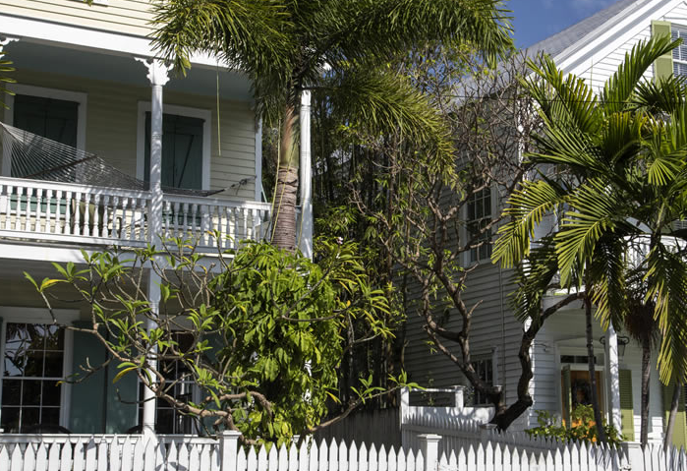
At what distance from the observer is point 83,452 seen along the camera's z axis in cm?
876

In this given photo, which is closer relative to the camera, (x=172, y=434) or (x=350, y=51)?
(x=350, y=51)

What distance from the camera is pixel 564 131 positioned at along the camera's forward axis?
1059cm

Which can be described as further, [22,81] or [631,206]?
[22,81]

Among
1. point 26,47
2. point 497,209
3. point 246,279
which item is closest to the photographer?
point 246,279

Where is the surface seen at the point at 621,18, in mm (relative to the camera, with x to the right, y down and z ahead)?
(5130, -4005, 17839)

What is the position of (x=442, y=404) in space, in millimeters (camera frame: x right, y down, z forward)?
(1826, 3105, 18071)

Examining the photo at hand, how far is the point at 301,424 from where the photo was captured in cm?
1012

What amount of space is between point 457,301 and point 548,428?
2.19 m

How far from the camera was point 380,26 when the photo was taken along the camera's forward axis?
11.7 m

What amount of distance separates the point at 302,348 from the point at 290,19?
4375 mm

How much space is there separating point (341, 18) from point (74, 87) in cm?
562

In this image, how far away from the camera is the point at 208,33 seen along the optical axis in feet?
36.2

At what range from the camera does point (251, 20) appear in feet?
36.2

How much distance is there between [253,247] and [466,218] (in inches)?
341

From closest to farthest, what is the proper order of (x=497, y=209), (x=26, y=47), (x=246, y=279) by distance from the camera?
(x=246, y=279) < (x=26, y=47) < (x=497, y=209)

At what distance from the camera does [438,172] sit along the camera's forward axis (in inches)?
558

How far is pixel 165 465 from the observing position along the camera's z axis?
8631 millimetres

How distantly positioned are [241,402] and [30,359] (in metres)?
6.03

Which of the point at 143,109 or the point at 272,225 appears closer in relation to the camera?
the point at 272,225

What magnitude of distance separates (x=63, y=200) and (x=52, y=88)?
2196mm

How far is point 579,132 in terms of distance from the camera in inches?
417

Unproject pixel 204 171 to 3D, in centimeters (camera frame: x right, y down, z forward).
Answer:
(-230, -106, 1626)
